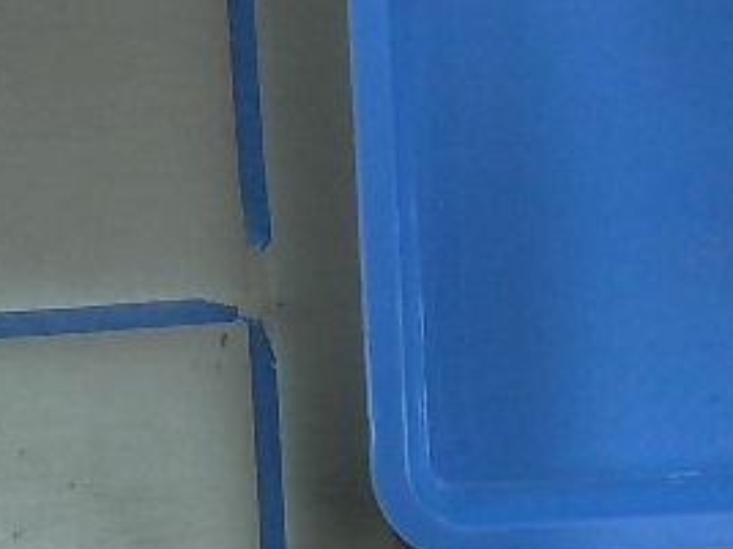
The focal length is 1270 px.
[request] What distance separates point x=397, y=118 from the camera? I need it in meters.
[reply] The depth is 0.493 meters.
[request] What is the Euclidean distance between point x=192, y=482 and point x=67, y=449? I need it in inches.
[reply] Around 2.0 inches.
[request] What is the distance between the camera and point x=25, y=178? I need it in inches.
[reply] The camera is 19.1 inches from point x=25, y=178.
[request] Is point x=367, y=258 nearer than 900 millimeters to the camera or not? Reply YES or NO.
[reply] YES.
